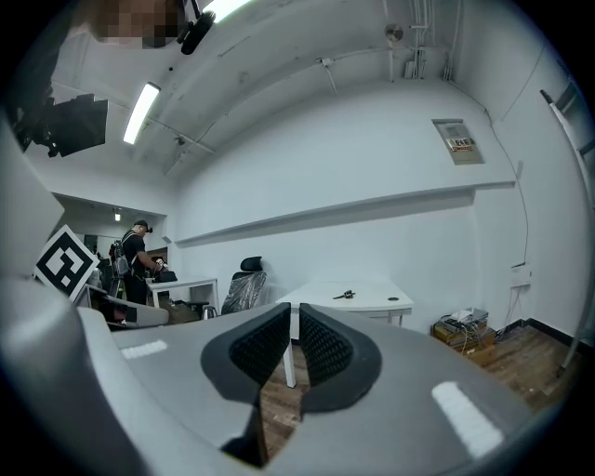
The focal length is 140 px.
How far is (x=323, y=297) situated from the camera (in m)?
0.90

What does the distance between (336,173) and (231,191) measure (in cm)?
143.9

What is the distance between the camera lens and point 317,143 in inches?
53.03

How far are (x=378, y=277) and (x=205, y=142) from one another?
3268mm

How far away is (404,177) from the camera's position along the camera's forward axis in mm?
964

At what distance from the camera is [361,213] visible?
125.5 cm

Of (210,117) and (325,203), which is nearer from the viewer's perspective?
(325,203)

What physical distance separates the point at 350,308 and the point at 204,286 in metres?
2.47

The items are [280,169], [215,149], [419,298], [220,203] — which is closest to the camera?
[419,298]

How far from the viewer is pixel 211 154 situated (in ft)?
7.54

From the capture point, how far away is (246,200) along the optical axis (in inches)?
66.40

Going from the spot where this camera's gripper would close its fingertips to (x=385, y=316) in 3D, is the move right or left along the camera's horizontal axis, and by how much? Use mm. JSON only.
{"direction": "right", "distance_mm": 495}

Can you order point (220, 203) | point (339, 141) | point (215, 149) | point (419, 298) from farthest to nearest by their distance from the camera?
point (215, 149)
point (220, 203)
point (339, 141)
point (419, 298)

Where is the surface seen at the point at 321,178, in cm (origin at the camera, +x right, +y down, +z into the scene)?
(25.1, -54.1, 129.3)

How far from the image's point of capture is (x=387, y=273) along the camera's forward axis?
3.621ft

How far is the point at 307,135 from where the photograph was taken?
141.1cm

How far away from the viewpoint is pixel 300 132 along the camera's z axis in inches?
57.27

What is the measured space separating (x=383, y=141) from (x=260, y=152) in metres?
1.46

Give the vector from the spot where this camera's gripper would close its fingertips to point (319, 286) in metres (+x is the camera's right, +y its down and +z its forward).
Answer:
(0.222, 0.411, 1.091)

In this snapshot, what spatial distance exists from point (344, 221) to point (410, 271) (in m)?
0.76

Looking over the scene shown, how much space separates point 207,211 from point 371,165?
234.5 centimetres

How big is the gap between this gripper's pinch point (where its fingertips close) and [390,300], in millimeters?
836

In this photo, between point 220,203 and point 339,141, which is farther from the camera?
point 220,203

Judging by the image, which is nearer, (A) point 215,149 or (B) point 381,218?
(B) point 381,218

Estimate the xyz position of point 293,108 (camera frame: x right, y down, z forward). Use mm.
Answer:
(-26, -1753, 1554)

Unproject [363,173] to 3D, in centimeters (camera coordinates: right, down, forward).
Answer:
(61.3, -54.9, 112.1)

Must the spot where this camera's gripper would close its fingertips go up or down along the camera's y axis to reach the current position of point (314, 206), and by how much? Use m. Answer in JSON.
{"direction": "up", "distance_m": 0.316}
